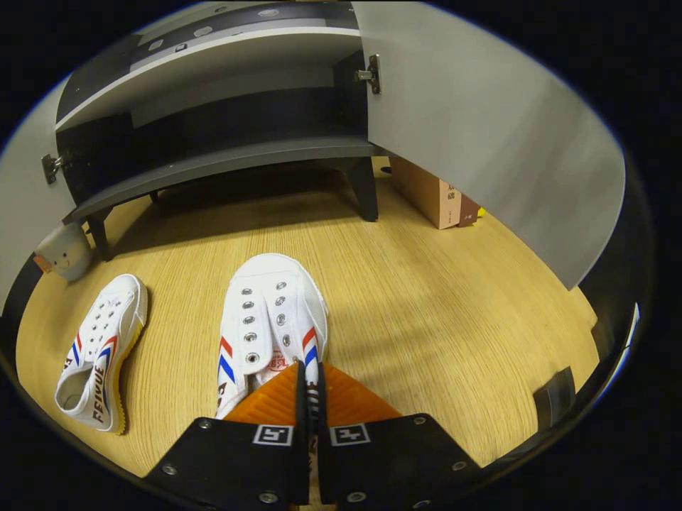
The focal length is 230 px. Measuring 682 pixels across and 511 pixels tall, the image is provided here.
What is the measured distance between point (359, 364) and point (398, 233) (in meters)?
0.222

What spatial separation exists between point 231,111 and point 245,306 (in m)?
0.498

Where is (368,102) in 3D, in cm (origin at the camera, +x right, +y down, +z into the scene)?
(4.2, -20.8, 21.1)

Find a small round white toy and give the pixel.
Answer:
(64, 250)

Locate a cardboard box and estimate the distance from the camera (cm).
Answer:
(429, 199), 32.9 cm

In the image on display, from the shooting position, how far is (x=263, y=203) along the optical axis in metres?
0.398

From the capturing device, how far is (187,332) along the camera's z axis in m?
0.181

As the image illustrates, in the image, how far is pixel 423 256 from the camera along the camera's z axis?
0.953ft

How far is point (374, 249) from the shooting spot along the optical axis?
0.300 meters

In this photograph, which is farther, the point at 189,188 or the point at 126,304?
the point at 189,188

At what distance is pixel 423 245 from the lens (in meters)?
0.307

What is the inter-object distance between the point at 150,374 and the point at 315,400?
0.185 metres

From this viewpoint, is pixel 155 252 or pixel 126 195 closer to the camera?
pixel 126 195

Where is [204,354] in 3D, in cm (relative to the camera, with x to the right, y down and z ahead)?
(-12.7, 10.8, 16.6)

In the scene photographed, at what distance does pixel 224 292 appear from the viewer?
23.1 cm

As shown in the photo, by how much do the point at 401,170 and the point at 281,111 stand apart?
0.311m

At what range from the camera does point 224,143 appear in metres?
0.301

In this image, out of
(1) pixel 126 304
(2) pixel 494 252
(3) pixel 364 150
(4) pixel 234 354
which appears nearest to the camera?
(4) pixel 234 354

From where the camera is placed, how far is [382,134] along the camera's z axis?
0.215m
